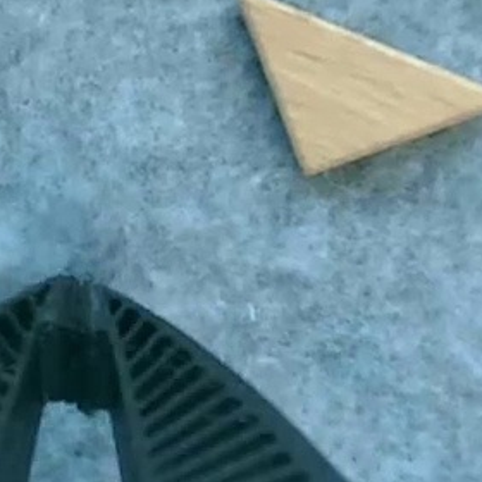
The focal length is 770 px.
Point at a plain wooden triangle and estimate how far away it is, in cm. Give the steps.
Pixel: (355, 81)
Opposite edges: (323, 171), (376, 41)
Size in the image = sqrt((376 - 323)^2 + (171 - 41)^2) = 140 px
Real size: about 2.3 cm
Depth = focal length * real size / size in the image = 770 * 2.3 / 140 = 12.6 cm
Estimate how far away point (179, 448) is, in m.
0.09
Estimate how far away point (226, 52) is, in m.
0.14
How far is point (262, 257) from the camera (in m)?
0.13
